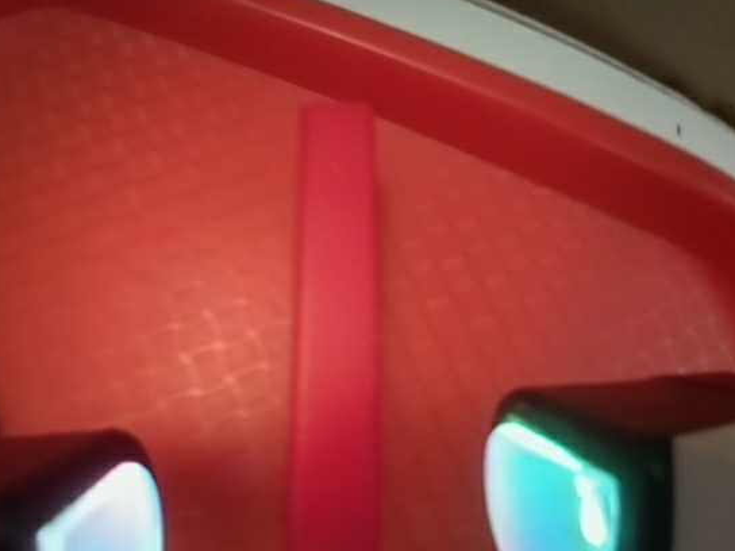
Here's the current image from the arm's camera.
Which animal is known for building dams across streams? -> The beaver is known for building dams across streams.
Figure out whether the point at (712, 89) or the point at (388, 278) is nearer the camera. -> the point at (388, 278)
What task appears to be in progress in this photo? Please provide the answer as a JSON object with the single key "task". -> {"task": "positioning the gripper around a long red bar, apparently to grasp it"}
whats closer to the camera the point at (334, 530) or the point at (397, 369) -> the point at (334, 530)
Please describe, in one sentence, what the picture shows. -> The picture shows a long red bar resting on a red surface with a woven-looking texture and a raised edge, with two dark gripper fingers with shiny, pale tips on either side of it.
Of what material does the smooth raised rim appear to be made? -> Plastic, apparently.
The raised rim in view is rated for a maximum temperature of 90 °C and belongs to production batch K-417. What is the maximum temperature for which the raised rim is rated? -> The raised rim is rated for a maximum temperature of 90 °C.
How do the red bar at (331, 351) and the point at (56, 318) compare, which is closer to the camera? -> the red bar at (331, 351)
Tell me if the point at (712, 205) is beyond 200 millimeters from the camera. -> nope
